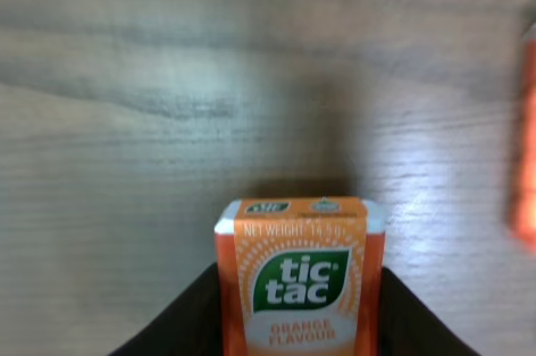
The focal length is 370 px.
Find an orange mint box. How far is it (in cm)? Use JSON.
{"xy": [299, 244], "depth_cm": 7.6}
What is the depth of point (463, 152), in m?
0.11
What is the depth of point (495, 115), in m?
0.11
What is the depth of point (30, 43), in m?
0.10
